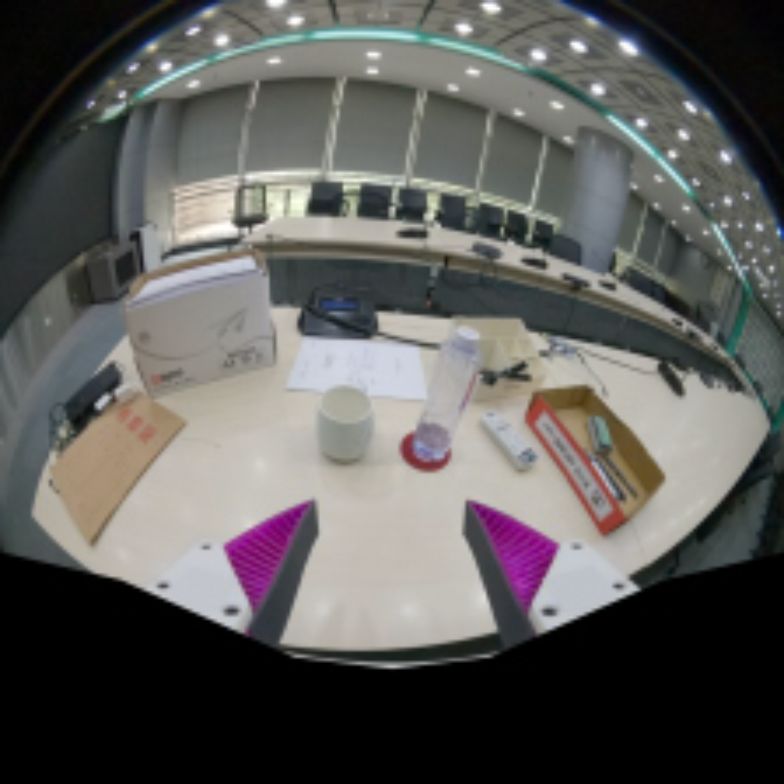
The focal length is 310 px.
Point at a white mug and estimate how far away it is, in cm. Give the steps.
Position in the image: (341, 442)
Endpoints: (344, 386), (344, 460)
Span in pixels = 460 − 386 = 74 px
True span ≈ 11.7 cm
Distance = focal length × true span / span in pixels = 310 × 11.7 / 74 = 49.0 cm
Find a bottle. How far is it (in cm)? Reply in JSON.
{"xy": [456, 372], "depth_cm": 40.2}
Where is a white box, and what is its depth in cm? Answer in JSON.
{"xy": [204, 320], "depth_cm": 49.0}
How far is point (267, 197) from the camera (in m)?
3.924
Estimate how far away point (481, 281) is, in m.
1.958
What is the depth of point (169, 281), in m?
0.473
